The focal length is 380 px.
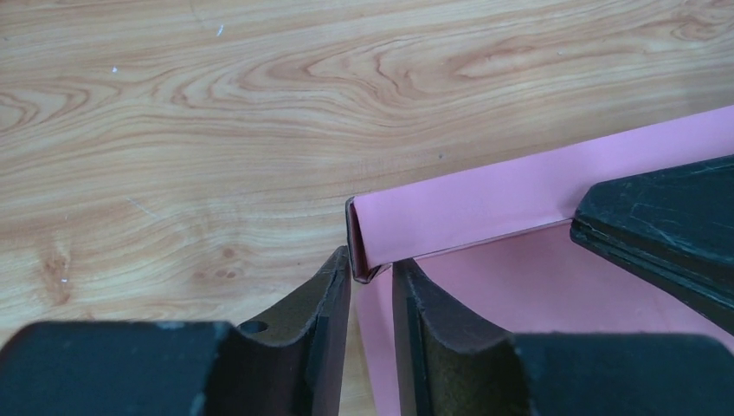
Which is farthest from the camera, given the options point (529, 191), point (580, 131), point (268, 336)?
point (580, 131)

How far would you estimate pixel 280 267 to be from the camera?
0.632 ft

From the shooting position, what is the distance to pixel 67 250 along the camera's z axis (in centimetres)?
19.6

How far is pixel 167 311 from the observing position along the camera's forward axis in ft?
0.62

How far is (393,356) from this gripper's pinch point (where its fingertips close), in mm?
64

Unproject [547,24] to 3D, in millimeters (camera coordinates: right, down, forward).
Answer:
(99, -107, 212)

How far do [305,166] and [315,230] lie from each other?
35 mm

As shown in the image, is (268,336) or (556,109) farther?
(556,109)

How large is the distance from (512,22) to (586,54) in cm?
4.5

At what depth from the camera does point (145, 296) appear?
7.55 inches

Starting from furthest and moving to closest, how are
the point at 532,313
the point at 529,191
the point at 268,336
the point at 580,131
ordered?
the point at 580,131, the point at 532,313, the point at 529,191, the point at 268,336

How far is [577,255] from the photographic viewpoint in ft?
0.60

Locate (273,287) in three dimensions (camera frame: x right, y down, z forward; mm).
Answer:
(-51, 39, 191)

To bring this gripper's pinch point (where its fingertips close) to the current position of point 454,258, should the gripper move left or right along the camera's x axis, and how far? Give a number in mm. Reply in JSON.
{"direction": "right", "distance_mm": 42}

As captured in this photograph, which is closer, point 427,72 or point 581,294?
point 581,294

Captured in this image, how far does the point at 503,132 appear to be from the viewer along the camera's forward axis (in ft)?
0.66

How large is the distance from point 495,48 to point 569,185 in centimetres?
13.0

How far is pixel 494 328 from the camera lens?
77 millimetres

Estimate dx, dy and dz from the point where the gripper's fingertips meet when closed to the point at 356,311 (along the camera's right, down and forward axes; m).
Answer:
(-0.007, 0.032, 0.037)

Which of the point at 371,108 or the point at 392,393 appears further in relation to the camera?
the point at 371,108

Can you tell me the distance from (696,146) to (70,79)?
29.4cm

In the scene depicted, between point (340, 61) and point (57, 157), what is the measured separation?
16.6cm

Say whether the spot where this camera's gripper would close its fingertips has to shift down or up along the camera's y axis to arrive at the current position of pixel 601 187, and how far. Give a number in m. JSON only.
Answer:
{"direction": "up", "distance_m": 0.024}

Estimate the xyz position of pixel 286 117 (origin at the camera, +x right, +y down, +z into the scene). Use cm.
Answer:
(-4.8, -5.2, 20.6)

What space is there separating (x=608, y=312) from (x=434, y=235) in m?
0.12

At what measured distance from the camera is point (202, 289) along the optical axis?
19.2 cm

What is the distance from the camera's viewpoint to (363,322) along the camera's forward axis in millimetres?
184
